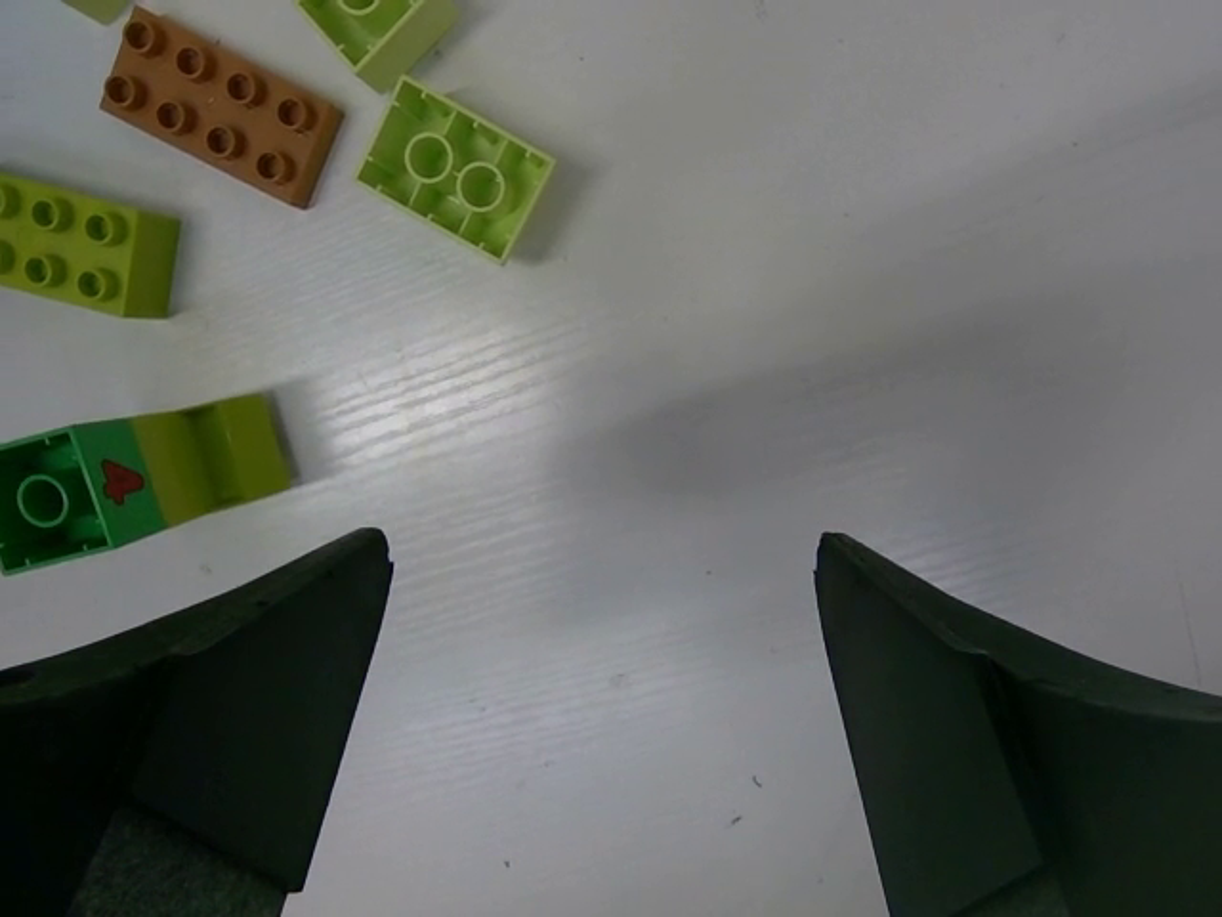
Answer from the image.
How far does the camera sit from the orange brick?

21.4 centimetres

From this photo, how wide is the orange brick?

3.1 centimetres

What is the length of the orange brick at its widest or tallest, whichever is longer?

6.5 centimetres

